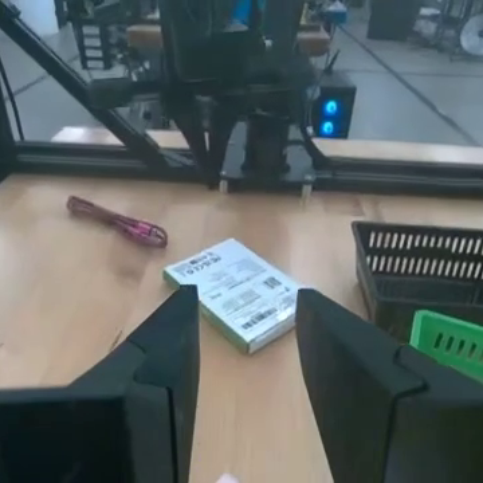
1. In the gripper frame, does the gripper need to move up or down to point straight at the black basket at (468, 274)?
down
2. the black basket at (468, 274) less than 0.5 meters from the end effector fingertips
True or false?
true
